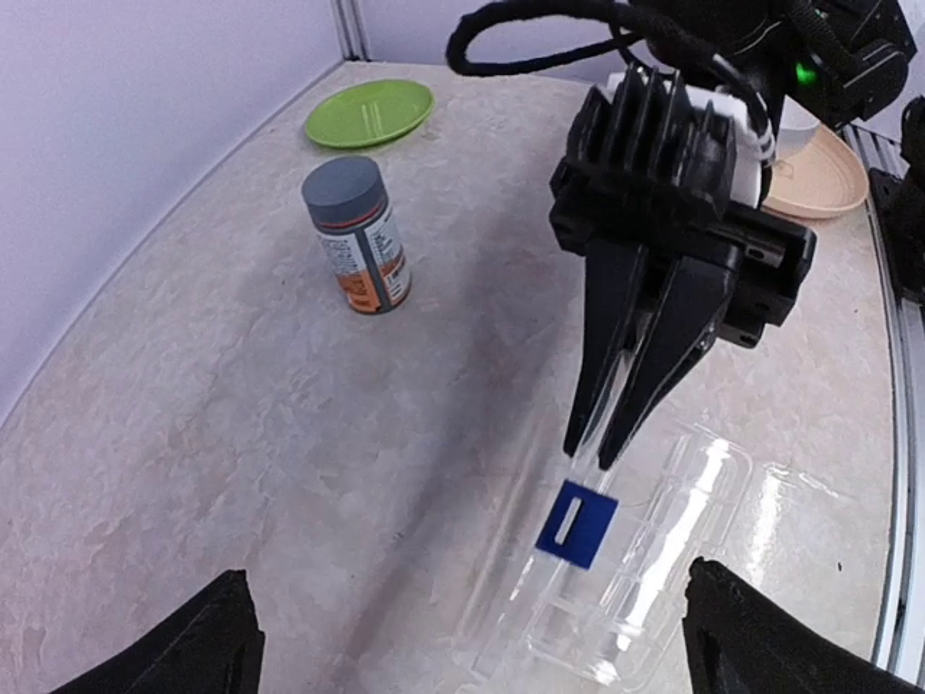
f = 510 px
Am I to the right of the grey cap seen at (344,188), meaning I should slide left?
Yes

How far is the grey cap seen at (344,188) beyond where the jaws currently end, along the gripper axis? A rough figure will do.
10 inches

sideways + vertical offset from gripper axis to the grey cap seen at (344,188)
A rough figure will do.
Left: 3 inches and up: 2 inches

